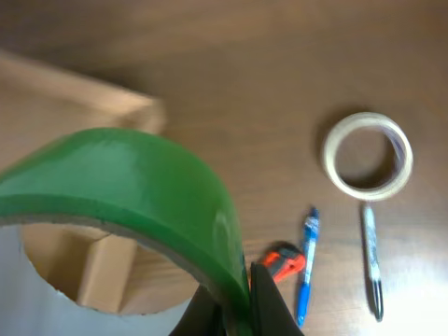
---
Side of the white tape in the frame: right.
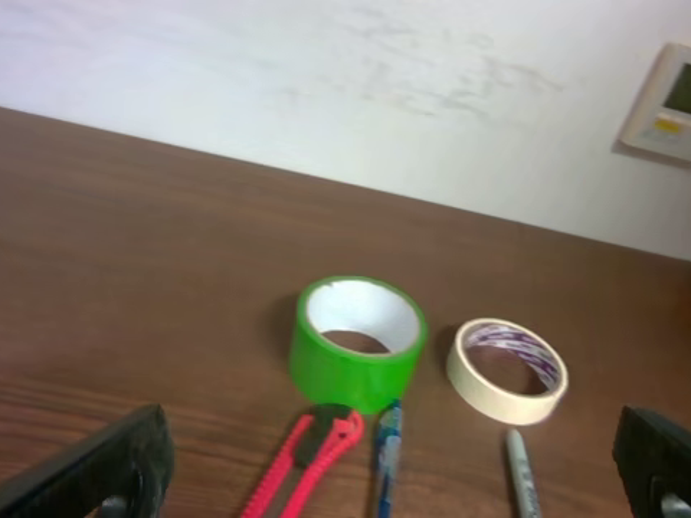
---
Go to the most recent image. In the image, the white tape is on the right.
